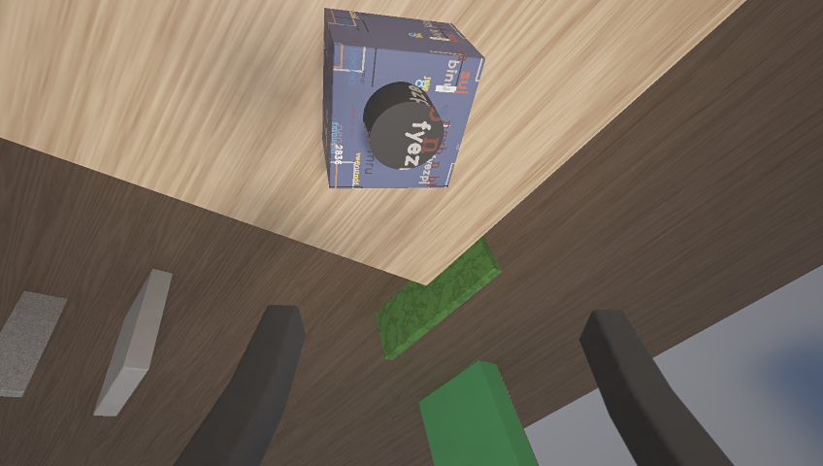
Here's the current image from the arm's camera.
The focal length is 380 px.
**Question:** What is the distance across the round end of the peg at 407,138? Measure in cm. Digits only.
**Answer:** 5

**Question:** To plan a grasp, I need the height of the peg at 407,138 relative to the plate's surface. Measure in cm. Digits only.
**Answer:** 3

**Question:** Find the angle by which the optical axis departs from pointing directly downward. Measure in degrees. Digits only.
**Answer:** 47

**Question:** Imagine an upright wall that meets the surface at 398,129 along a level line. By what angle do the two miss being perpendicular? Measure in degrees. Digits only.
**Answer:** 0

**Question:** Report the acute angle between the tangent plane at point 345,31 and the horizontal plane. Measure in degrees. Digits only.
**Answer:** 90

